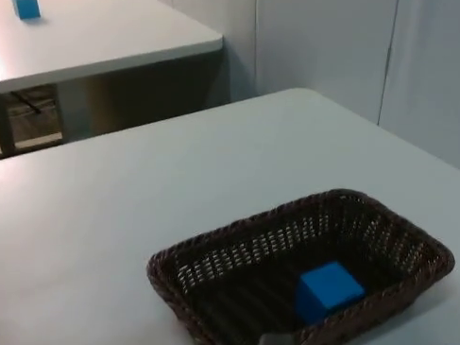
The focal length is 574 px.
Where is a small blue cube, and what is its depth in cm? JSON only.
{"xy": [26, 6], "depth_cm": 139.8}
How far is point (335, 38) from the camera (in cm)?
103.3
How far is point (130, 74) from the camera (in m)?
1.449
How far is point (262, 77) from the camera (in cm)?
126.0
